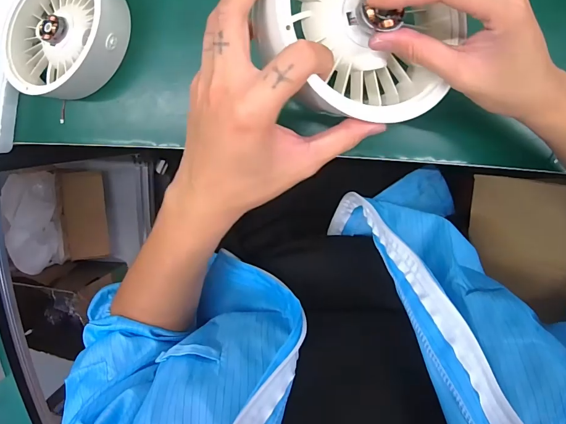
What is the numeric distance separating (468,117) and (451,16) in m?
0.12

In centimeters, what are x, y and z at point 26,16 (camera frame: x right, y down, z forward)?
(-29.3, -21.6, 31.4)

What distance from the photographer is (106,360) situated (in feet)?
0.99

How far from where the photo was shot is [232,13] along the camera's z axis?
191mm

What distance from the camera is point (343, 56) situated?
0.23m

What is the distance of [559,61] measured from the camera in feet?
1.02

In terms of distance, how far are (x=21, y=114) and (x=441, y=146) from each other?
477 mm

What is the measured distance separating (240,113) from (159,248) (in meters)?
0.14

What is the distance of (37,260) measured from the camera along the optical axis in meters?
0.81

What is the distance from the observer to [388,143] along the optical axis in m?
0.34

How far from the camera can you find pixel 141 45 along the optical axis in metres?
0.34

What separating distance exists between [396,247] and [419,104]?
106 millimetres

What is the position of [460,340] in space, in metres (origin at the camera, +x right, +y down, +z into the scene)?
(0.108, 0.081, 0.204)

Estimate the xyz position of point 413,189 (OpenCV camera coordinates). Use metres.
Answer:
(0.165, -0.027, 0.459)

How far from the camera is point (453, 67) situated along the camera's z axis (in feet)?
0.65

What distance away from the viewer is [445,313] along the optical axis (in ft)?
0.72

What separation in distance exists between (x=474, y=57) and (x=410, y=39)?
1.61 inches
